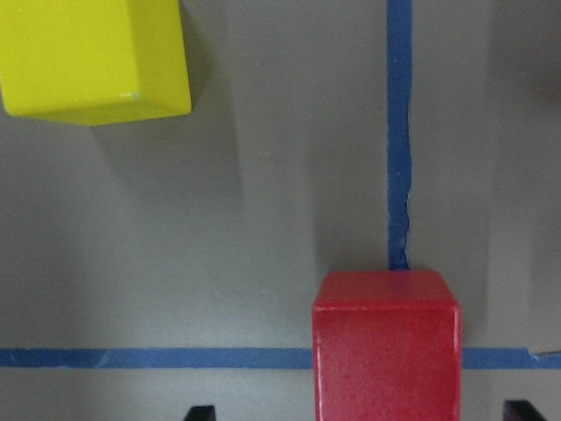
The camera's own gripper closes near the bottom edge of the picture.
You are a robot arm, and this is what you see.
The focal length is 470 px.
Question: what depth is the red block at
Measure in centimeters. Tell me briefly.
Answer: Maybe 15.4 centimeters.

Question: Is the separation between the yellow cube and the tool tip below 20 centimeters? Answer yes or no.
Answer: Yes.

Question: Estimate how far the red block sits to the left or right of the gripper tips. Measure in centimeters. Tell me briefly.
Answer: 0.9 centimeters right, approximately.

